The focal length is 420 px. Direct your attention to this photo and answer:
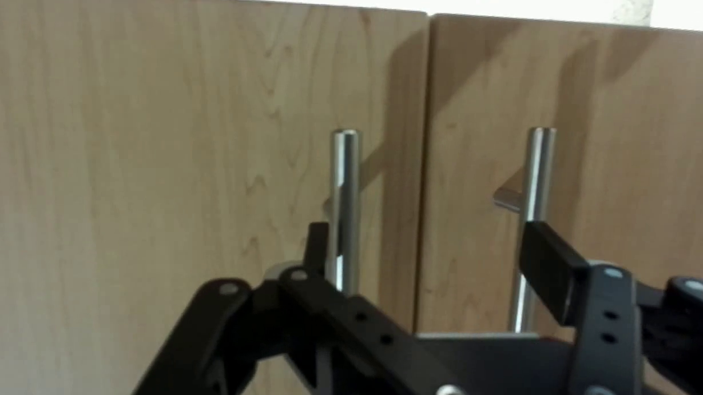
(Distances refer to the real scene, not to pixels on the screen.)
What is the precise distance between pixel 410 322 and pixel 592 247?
117 mm

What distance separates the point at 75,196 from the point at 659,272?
32.3cm

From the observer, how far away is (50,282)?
0.181 metres

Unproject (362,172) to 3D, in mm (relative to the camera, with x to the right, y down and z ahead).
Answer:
(6, -12, 205)

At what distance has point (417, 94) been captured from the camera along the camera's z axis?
0.665ft

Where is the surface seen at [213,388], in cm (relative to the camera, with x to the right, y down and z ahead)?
(-2.7, 3.8, 8.2)

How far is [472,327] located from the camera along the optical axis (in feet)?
0.785

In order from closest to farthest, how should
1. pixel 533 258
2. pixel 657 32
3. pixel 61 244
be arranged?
pixel 533 258 < pixel 61 244 < pixel 657 32

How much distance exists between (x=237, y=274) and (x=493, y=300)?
142 millimetres

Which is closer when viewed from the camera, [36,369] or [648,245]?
[36,369]

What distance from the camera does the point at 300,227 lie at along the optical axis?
20.2 centimetres

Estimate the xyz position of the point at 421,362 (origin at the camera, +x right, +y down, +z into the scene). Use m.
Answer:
(0.013, 0.030, 0.077)

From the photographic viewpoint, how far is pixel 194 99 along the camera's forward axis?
0.179 m

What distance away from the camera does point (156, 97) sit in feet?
0.575

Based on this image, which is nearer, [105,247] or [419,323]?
[105,247]

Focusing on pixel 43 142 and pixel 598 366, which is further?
pixel 43 142

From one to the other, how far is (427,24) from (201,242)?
0.145 metres

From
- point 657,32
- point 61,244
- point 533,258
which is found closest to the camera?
point 533,258

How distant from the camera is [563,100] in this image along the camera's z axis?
22.1 centimetres

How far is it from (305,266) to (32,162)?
5.04 inches

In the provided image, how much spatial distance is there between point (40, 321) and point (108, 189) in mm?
67

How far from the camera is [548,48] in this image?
0.698ft

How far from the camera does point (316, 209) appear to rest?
202 millimetres
